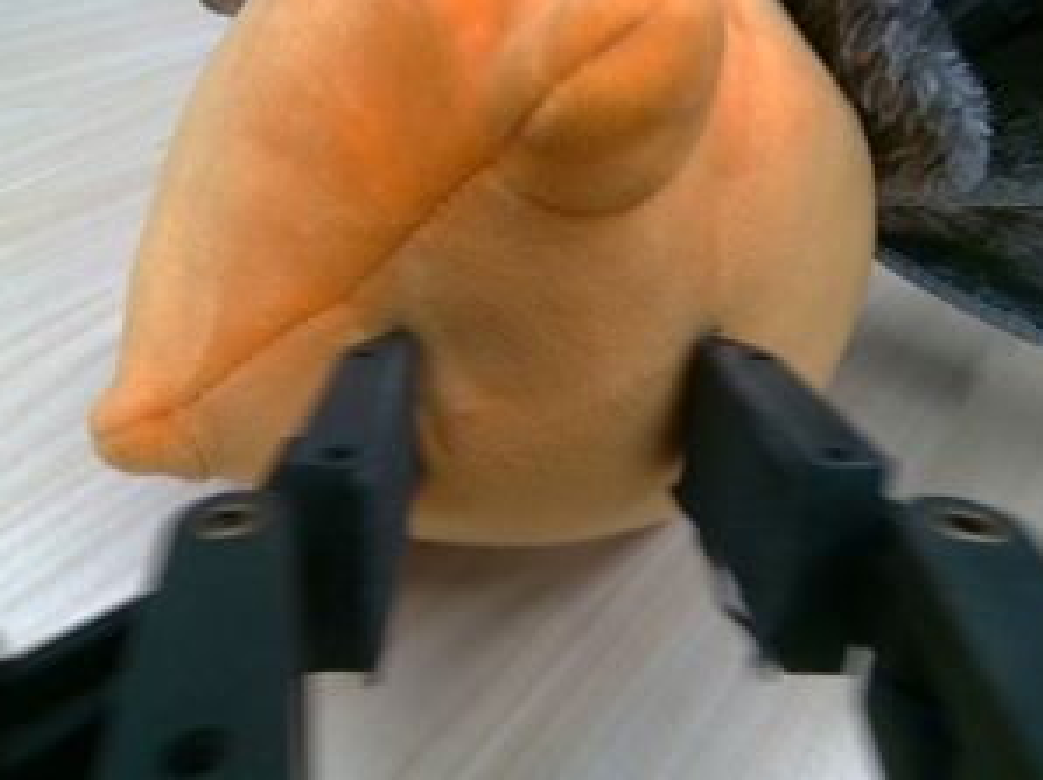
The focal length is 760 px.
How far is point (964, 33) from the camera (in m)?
0.129
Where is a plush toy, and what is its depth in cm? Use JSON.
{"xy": [484, 169], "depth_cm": 10.8}
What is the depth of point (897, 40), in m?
0.130
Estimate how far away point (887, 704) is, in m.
0.071
